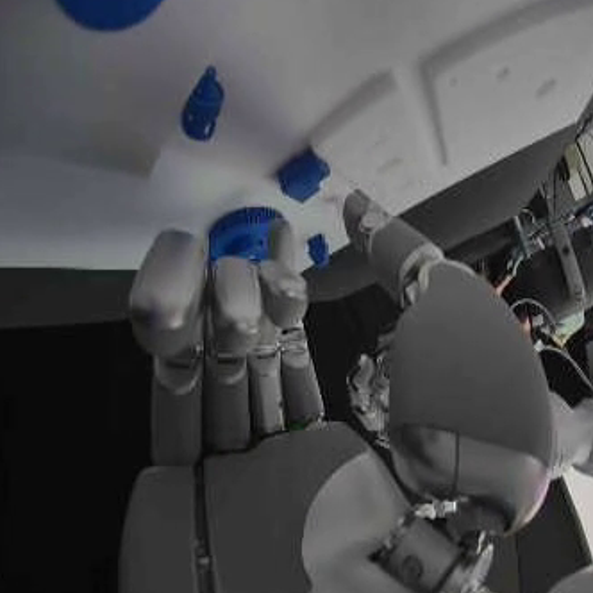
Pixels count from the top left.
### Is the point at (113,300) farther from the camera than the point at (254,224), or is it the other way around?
Looks like the point at (113,300).

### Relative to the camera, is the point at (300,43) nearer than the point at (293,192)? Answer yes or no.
yes

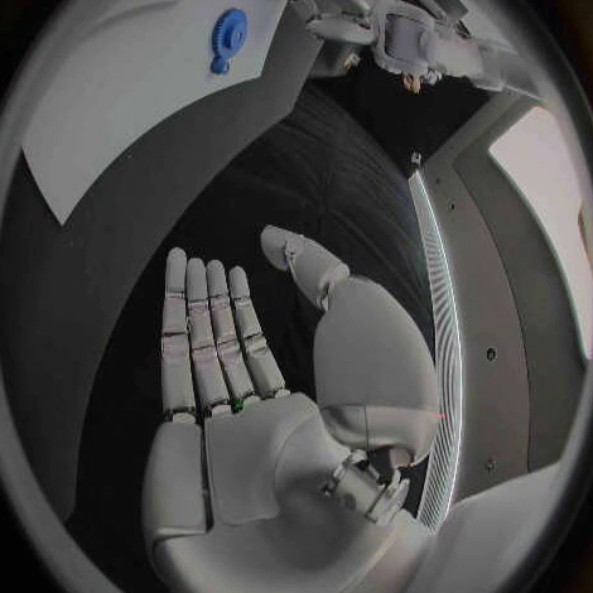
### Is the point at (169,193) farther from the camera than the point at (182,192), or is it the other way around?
Looks like the point at (182,192).

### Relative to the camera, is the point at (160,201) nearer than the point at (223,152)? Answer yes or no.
yes

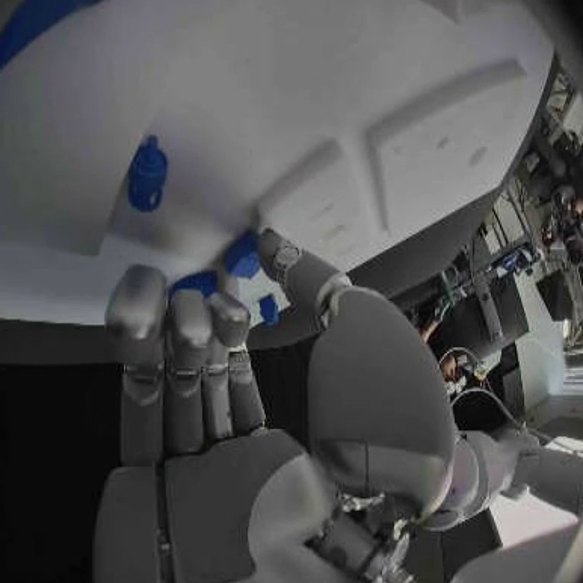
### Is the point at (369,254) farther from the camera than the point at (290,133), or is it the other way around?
Looks like the point at (369,254).

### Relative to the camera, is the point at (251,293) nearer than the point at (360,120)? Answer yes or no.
no

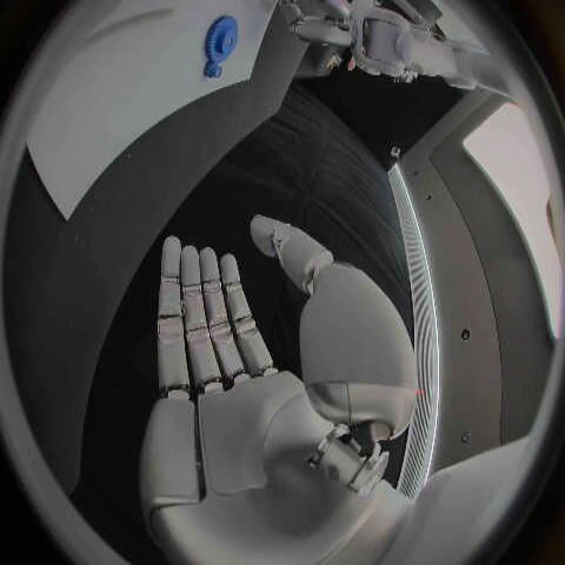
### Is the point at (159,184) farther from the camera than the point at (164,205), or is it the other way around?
Looks like the point at (164,205).

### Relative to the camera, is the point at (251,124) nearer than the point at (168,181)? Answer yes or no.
no

